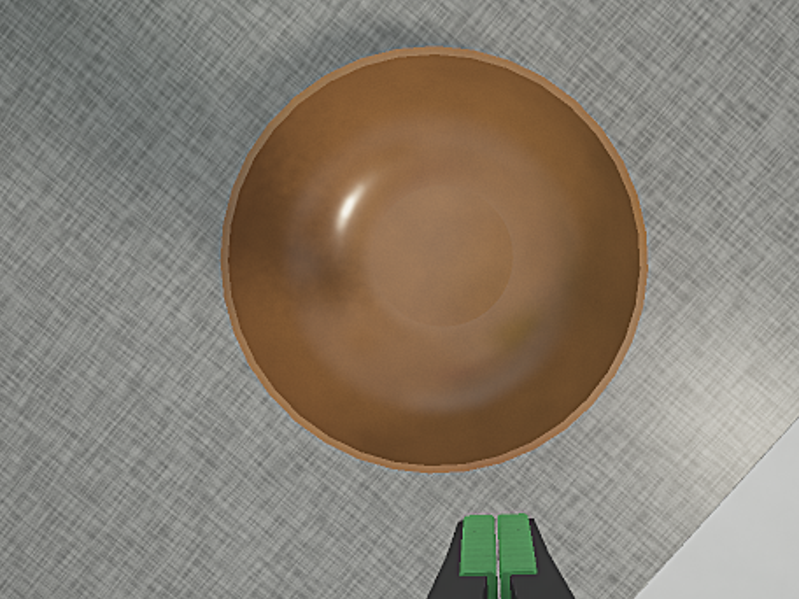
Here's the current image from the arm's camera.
Operator: With a tolerance of 40 millimetres, is the gripper pointed at the bowl located at [433, 260]? True or false?
Robot: false
Operator: What's the distance between the gripper's fingertips and pixel [353, 132]? Roughly is fine.
Robot: roughly 170 millimetres
Operator: how far is the bowl located at [433, 260] in front of gripper along the direction its pointing
Roughly is fine.
Robot: roughly 117 millimetres
